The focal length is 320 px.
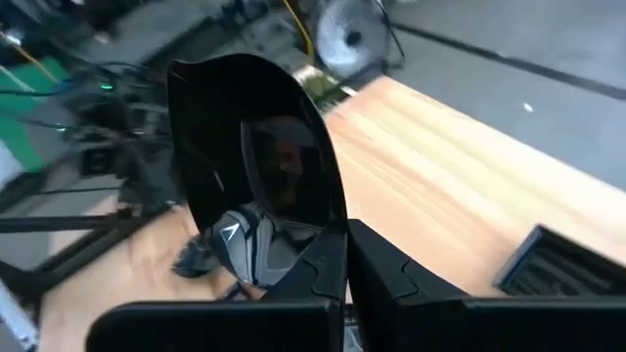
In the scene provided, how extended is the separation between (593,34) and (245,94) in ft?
7.949

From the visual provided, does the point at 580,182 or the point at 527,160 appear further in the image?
the point at 527,160

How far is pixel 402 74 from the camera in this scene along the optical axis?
2106mm

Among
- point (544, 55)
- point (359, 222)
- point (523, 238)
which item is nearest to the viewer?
point (359, 222)

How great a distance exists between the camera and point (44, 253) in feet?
2.209

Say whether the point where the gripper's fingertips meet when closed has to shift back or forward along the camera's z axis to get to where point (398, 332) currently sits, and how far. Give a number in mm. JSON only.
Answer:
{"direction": "back", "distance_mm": 53}

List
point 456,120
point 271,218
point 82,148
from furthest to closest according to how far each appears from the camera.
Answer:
point 82,148, point 456,120, point 271,218

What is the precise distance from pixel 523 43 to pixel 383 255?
237.7 centimetres

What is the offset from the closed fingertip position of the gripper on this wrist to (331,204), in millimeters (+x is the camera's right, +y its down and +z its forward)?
(-6, -8, 7)

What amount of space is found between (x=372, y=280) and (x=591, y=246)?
25.3 centimetres

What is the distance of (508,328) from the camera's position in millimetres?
35

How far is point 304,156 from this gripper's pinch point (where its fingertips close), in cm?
3.2

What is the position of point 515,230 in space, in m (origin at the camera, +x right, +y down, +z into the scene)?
(0.164, 0.045, 0.260)

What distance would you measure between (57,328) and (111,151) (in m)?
0.388

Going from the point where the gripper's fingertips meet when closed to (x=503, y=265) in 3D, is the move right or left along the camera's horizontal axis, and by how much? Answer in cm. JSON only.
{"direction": "right", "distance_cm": 13.5}

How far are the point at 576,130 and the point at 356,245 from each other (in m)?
1.756

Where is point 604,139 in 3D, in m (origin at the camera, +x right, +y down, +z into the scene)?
(1.213, -0.157, 1.325)

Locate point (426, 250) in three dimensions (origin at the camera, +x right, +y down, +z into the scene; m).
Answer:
(0.095, 0.065, 0.275)

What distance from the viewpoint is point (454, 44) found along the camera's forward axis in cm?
216.1

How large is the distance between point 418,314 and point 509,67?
217.9 cm

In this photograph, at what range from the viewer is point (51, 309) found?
60.5 cm

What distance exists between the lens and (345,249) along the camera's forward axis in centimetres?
8.0

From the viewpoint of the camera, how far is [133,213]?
1.598ft

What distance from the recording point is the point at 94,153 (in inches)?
16.68

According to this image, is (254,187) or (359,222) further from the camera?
(254,187)

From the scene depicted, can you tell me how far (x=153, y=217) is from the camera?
2.205 feet

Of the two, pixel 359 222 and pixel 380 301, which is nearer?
pixel 380 301
